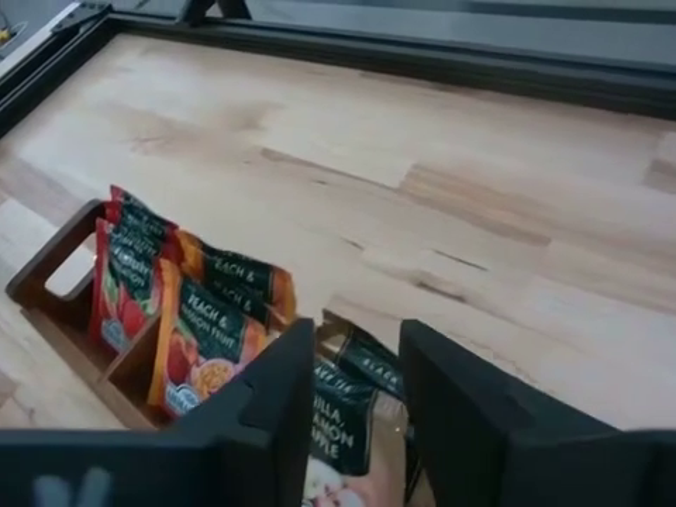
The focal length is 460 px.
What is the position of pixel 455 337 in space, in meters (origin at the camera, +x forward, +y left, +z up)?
(0.220, -0.056, -0.040)

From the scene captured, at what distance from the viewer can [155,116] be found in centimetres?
40.0

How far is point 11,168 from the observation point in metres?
0.420

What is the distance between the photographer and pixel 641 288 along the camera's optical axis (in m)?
0.211

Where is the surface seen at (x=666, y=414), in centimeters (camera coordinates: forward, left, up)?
(18.2, -12.7, -6.3)

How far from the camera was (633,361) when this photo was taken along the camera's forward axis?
0.195 metres

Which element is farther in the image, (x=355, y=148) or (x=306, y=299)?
(x=355, y=148)

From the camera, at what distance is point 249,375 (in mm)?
75

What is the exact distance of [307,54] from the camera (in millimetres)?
379

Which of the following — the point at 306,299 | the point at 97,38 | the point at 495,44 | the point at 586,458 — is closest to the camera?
the point at 586,458

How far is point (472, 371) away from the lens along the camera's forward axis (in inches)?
3.06

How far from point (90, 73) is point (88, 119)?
0.088 metres

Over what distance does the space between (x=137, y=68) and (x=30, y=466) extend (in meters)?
0.508

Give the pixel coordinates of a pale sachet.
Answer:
(341, 411)

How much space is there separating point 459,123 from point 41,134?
404 millimetres

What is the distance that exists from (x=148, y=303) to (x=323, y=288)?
0.092m

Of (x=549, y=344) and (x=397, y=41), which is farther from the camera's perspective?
(x=397, y=41)

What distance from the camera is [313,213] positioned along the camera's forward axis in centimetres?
28.7
